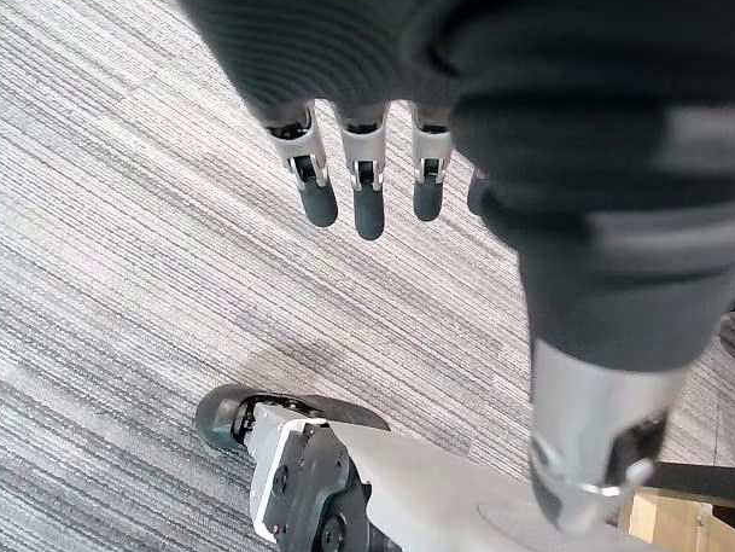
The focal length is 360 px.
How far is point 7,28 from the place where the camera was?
46.2cm

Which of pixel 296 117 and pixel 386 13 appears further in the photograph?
pixel 296 117

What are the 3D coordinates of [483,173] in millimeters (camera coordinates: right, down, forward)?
(16, -14, 49)

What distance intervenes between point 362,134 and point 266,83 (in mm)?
84

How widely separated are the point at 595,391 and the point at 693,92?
1.46 inches

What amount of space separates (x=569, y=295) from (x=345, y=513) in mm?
112

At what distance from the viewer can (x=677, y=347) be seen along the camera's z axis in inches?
1.69

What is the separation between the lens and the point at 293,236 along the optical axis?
0.484 meters

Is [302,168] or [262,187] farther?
[262,187]

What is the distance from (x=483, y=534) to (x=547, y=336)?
0.056 m

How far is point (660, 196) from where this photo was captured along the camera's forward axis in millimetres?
35

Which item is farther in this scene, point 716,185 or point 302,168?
point 302,168

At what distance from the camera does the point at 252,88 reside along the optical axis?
0.076 m

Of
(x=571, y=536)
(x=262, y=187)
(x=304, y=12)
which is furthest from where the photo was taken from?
(x=262, y=187)

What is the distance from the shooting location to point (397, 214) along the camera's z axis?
1.749 ft

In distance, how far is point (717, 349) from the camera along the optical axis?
614 millimetres

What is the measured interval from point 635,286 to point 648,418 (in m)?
0.024

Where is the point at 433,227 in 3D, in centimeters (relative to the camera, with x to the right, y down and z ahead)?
(10.2, -7.4, 54.2)

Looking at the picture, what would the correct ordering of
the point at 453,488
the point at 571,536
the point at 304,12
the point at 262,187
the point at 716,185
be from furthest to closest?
the point at 262,187, the point at 453,488, the point at 571,536, the point at 304,12, the point at 716,185

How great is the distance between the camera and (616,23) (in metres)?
0.034

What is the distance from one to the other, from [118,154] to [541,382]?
547mm

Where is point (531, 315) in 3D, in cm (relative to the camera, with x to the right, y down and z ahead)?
(2.5, 0.6, 5.3)

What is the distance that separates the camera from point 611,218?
3.9 cm
